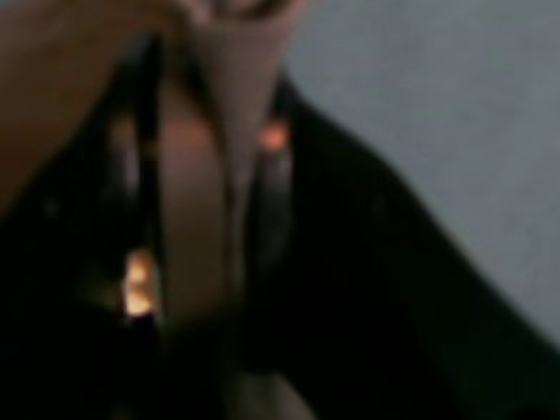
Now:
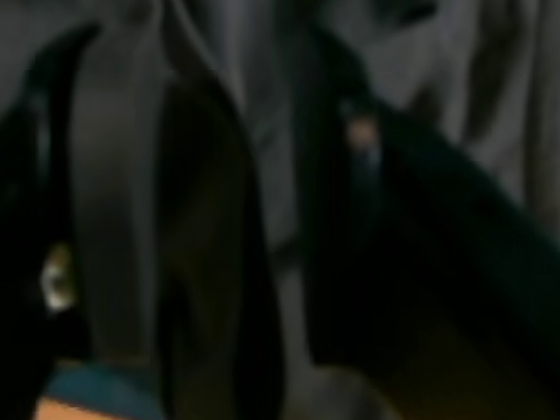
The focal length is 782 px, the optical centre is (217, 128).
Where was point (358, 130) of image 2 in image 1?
on the gripper
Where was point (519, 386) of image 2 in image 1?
on the gripper
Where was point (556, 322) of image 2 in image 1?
on the gripper
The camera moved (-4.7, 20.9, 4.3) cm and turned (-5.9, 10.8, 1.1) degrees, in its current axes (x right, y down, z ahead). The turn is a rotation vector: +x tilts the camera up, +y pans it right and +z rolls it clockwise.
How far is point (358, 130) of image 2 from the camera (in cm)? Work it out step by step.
Match in image 1: it moves with the camera, so can't triangulate
Depth ≈ 8.5 cm
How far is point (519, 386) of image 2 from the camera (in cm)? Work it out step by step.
Match in image 1: it moves with the camera, so can't triangulate
Depth ≈ 6.2 cm
